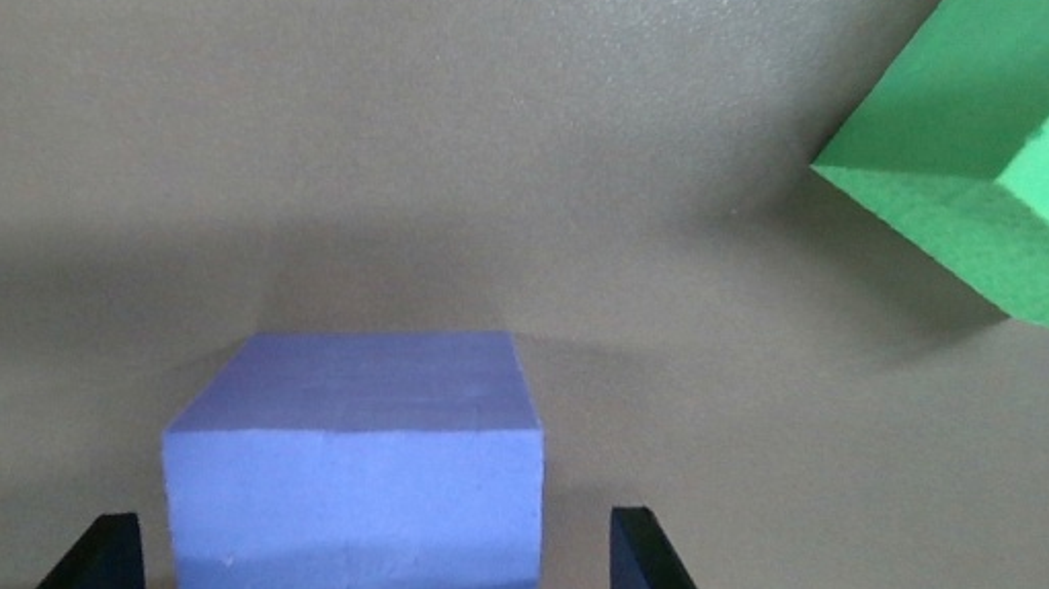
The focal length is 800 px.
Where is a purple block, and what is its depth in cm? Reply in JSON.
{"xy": [354, 477], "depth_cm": 12.1}
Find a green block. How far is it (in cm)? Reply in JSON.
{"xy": [961, 148], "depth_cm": 13.0}
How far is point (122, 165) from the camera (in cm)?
17.9
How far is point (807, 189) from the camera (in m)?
0.176
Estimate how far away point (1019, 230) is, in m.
0.129
